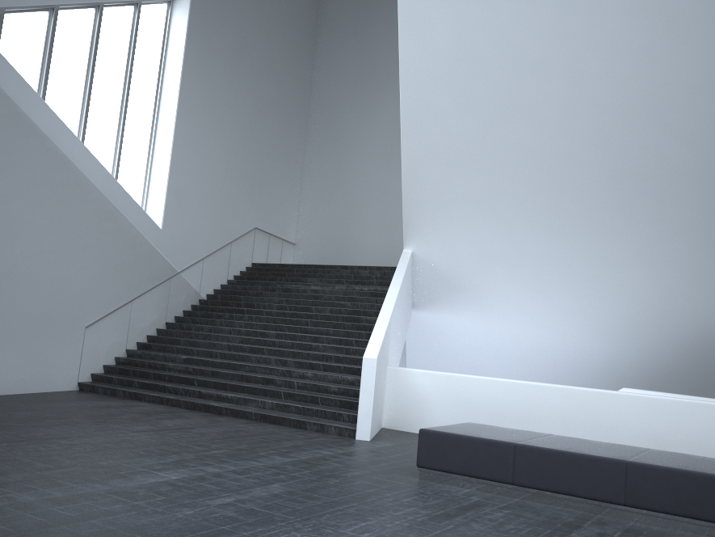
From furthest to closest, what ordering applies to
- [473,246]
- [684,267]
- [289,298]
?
[289,298] → [473,246] → [684,267]

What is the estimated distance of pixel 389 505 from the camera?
6.78 m

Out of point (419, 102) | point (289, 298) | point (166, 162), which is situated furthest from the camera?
point (289, 298)

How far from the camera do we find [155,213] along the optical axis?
17.3 m

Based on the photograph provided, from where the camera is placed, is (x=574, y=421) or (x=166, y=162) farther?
(x=166, y=162)

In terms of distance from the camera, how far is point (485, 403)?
11.9 meters

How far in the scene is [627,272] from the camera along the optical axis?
13.4 m

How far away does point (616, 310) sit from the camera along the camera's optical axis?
14.3 m

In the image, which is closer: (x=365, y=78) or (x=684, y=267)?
(x=684, y=267)

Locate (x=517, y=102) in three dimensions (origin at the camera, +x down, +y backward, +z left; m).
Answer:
(-2.84, -12.15, -2.74)

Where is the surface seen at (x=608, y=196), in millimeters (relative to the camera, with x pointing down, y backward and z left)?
(-1263, -12387, -4392)

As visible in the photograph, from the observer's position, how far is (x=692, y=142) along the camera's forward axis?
10.7 meters

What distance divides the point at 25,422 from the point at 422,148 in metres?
8.58

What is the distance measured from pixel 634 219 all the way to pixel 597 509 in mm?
6625

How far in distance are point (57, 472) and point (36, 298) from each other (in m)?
7.25

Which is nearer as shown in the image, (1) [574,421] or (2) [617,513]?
(2) [617,513]

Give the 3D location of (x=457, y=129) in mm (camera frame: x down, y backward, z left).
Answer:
(-2612, -13407, -1890)

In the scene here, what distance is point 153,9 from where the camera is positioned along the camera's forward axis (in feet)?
57.1

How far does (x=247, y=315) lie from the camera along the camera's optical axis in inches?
680

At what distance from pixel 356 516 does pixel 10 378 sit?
906cm

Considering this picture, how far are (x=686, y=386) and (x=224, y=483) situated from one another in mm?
10966

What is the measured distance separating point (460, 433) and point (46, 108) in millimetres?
9882

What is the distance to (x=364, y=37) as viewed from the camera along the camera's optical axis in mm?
25088
